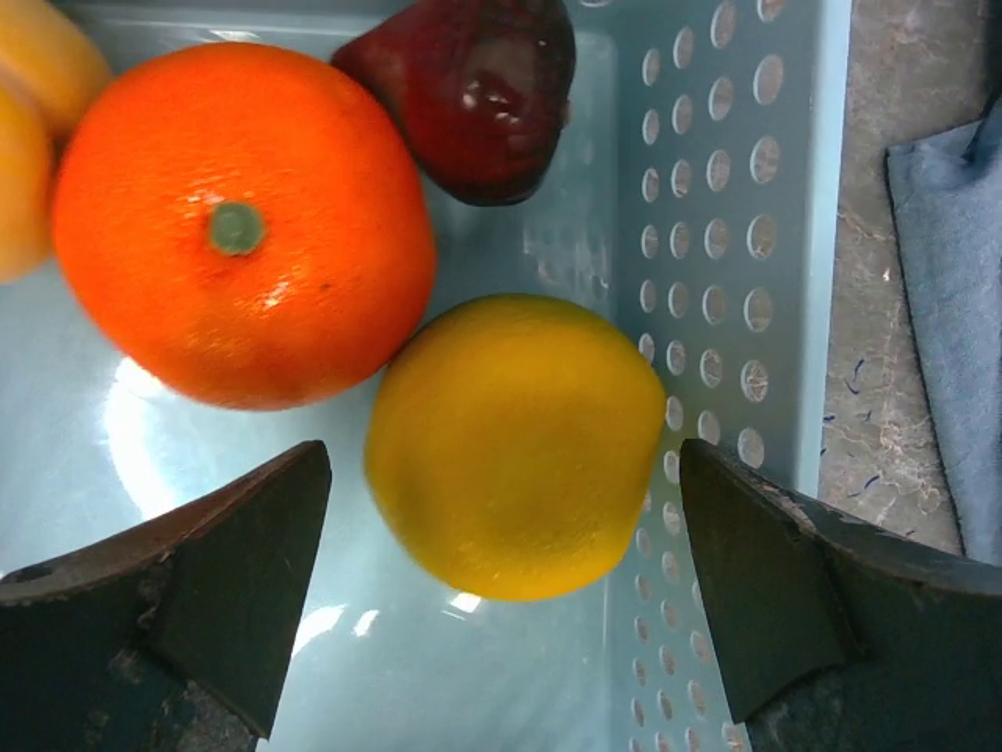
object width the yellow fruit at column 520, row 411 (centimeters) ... 6.4
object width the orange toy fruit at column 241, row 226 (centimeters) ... 6.9
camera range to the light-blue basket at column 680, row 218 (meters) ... 0.153
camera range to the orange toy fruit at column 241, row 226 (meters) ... 0.108
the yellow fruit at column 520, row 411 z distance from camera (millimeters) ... 126
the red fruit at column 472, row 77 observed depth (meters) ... 0.121
